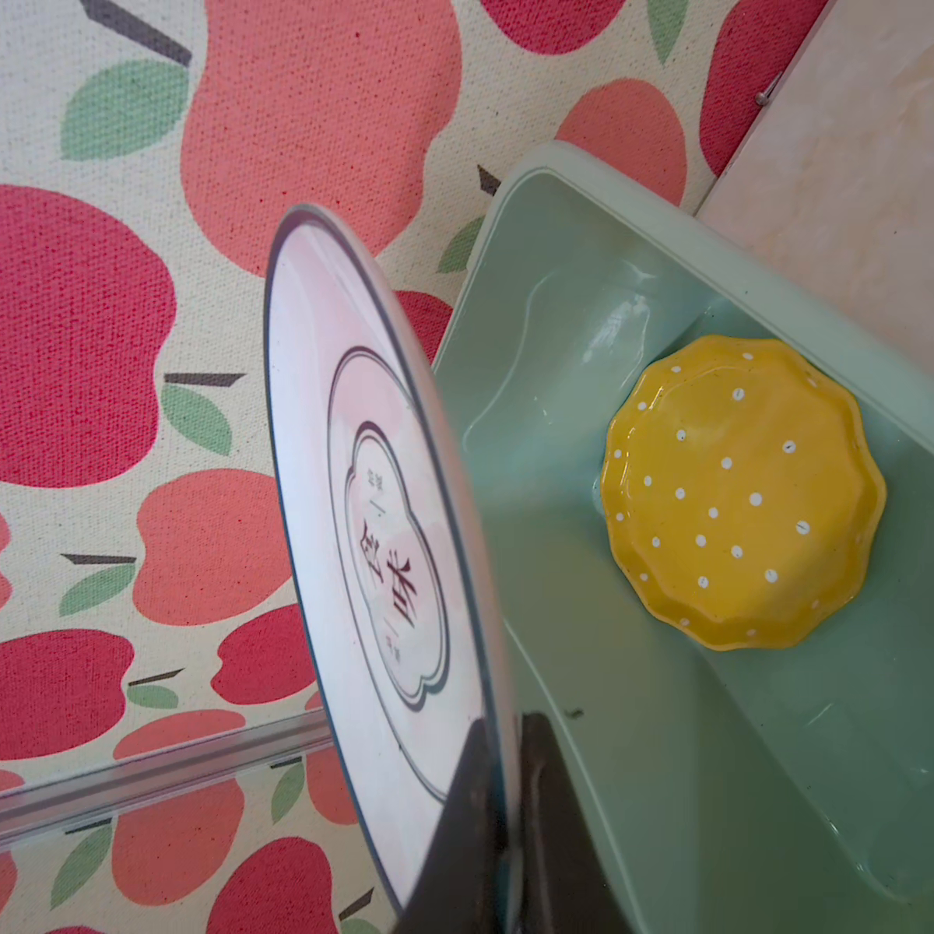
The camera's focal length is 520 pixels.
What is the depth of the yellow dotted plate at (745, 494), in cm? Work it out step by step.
Actual size ~ 19.6 cm
Edge pixels: (601, 485), (884, 504)
Size in pixels = sqrt((884 - 601)**2 + (504 - 485)**2) = 284 px
Distance from the camera = focal length * actual size / size in pixels = 520 * 19.6 / 284 = 35.9 cm
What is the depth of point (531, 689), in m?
0.309
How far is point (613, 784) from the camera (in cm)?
28.5
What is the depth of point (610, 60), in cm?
32.4
